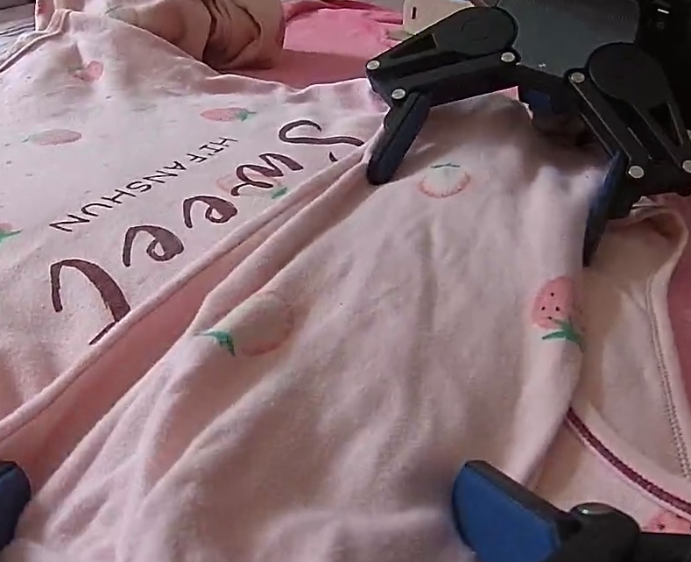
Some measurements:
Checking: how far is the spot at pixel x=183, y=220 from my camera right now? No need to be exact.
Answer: 26 centimetres.
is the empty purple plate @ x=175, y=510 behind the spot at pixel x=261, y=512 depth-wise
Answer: Not in this picture.
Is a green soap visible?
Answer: No.
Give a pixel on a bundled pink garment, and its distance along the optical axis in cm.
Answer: x=215, y=2, 51 centimetres
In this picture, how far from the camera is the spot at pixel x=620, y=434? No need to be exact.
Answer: 17 centimetres.
